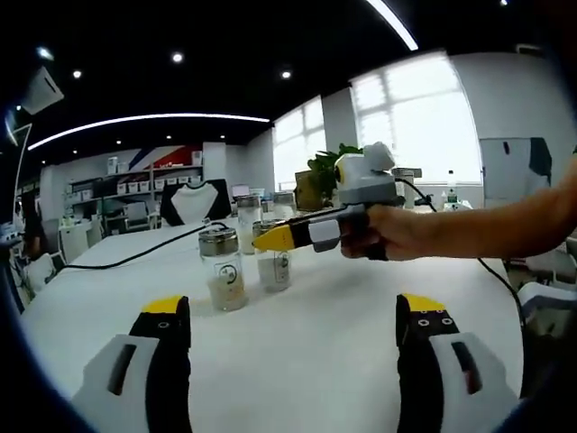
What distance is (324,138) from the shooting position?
3.10 m

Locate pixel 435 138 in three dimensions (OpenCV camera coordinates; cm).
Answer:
(167.6, -91.5, 165.7)

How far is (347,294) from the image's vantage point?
0.676ft

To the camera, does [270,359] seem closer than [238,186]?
Yes

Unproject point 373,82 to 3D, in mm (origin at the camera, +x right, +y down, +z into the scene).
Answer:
(1172, -1960, 2111)

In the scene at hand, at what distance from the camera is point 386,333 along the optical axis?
0.13 metres

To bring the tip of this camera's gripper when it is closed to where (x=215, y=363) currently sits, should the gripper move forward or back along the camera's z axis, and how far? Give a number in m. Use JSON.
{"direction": "back", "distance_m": 0.021}

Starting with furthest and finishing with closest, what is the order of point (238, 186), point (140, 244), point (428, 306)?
point (238, 186) → point (140, 244) → point (428, 306)

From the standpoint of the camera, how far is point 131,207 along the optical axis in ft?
9.35

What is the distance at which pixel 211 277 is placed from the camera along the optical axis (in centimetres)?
17.8

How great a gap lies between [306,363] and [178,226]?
3.163ft

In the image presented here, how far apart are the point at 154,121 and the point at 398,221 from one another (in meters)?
5.16

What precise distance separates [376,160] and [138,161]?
562.3 centimetres

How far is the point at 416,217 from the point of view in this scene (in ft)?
0.58

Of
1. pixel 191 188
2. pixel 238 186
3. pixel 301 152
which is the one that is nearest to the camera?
pixel 191 188

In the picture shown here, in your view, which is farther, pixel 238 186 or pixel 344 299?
pixel 238 186

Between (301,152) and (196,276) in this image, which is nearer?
(196,276)

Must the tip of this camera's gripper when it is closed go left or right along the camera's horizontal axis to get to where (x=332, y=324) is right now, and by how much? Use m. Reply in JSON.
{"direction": "right", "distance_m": 0.038}

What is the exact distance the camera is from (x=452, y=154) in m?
1.52

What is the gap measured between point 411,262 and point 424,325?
9.55 inches

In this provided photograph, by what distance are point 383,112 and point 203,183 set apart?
2422 mm

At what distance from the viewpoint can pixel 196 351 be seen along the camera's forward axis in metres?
0.11

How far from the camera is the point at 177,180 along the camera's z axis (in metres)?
4.12

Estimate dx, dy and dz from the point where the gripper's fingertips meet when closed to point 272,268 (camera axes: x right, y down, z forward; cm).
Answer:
(-2.3, 1.3, 9.7)

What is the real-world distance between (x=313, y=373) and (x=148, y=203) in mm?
5061

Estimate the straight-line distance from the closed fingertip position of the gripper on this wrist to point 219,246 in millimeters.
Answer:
91

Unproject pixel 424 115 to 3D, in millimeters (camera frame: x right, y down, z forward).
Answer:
(1605, -1228, 1691)
